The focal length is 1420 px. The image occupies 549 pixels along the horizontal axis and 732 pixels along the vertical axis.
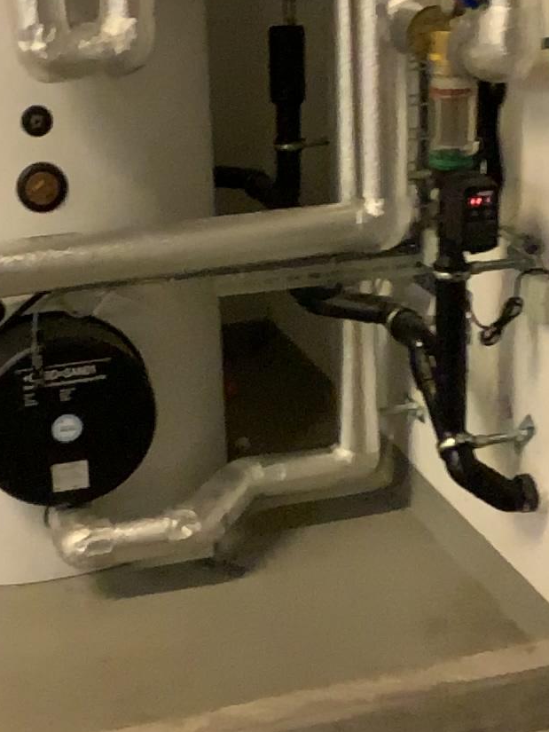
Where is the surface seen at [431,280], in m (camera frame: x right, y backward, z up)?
(0.34, -3.04, 0.18)

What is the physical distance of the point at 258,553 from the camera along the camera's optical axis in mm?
3290

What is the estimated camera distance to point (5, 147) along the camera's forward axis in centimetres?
283

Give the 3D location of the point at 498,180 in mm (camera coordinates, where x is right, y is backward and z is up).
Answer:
(402, -2542, 334)

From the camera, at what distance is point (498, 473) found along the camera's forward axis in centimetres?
296

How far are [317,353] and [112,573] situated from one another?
119 cm

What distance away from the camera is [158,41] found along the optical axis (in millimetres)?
2949

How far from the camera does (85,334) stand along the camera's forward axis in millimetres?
2967

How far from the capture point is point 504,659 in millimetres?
2640

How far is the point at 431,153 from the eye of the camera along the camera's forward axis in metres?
2.59

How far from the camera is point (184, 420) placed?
3.28 meters

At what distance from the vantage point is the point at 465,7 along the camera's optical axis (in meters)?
2.30

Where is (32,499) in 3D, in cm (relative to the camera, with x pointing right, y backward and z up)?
(-52, -305, -28)
